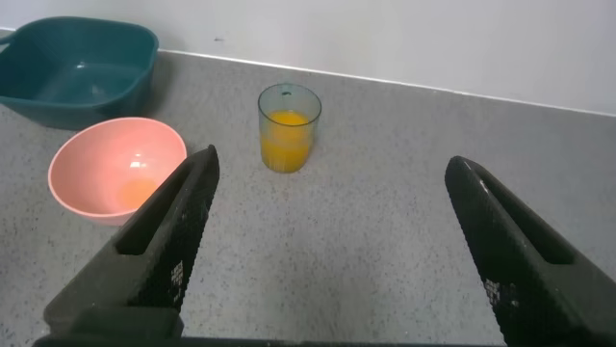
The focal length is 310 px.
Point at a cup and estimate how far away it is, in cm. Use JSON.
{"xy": [290, 104], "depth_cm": 45.0}
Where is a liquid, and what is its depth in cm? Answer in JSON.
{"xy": [285, 140], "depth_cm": 41.0}
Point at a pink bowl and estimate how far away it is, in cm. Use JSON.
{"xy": [116, 160], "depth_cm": 42.1}
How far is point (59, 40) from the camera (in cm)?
51.3
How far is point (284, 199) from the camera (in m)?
0.449
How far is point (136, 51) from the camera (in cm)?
53.2
